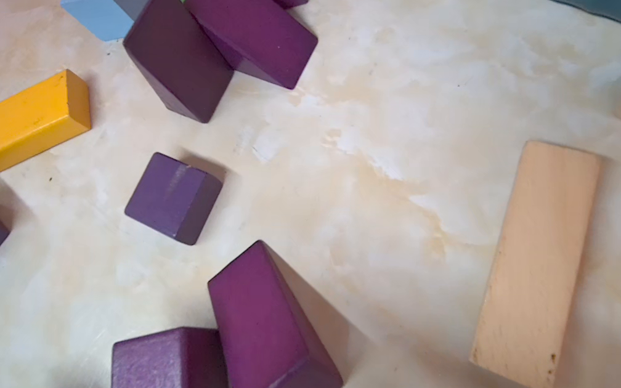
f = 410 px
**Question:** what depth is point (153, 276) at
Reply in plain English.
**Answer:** It's about 189 millimeters away.

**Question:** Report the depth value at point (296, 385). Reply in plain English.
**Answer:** Around 138 millimeters.

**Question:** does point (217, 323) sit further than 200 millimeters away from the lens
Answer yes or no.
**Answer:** No.

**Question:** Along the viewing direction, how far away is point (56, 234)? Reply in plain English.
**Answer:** 212 millimeters, roughly.

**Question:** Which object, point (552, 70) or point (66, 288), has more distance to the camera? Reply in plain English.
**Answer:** Point (66, 288) is the farther one.

